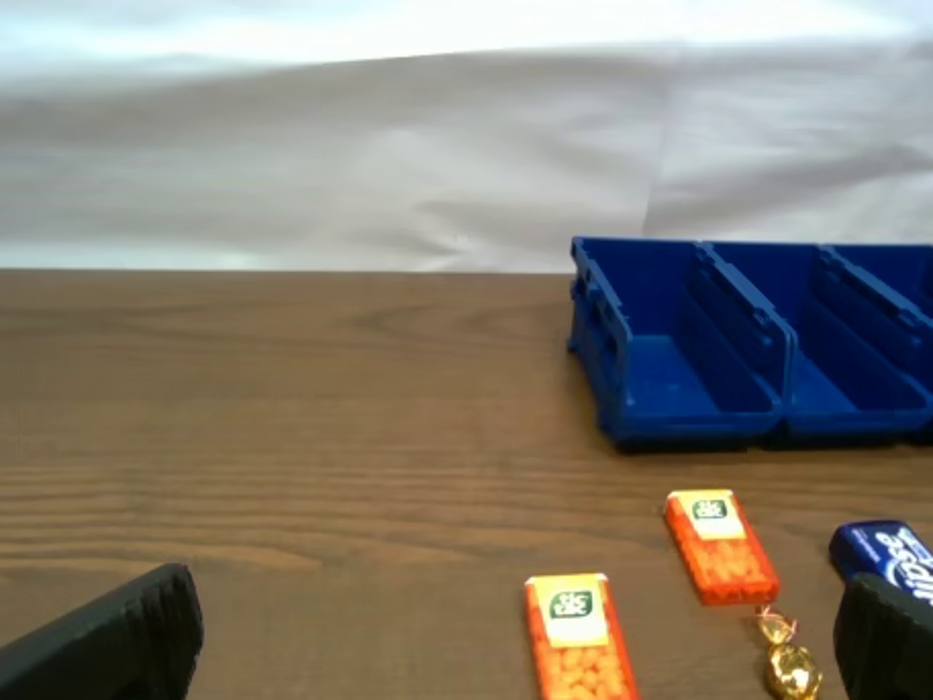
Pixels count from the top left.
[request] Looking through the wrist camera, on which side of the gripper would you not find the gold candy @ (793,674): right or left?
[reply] Left
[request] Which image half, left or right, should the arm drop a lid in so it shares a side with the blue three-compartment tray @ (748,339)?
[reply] Right
